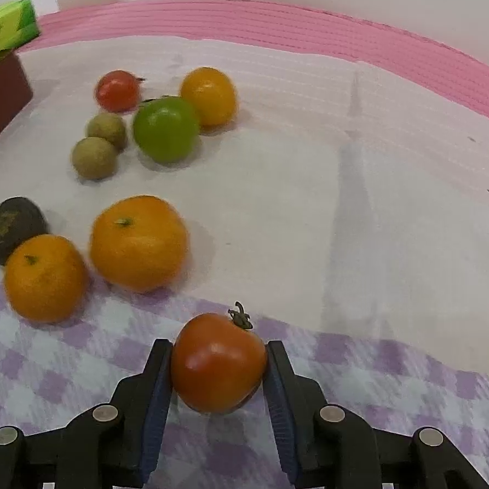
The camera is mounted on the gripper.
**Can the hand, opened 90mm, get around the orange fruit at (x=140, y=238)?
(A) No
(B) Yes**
(B)

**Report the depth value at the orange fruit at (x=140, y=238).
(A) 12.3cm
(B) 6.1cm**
(A)

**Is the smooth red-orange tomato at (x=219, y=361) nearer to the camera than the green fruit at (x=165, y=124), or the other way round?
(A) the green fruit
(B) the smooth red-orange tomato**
(B)

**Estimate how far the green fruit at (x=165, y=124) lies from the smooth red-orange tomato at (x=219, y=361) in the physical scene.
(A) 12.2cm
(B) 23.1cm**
(A)

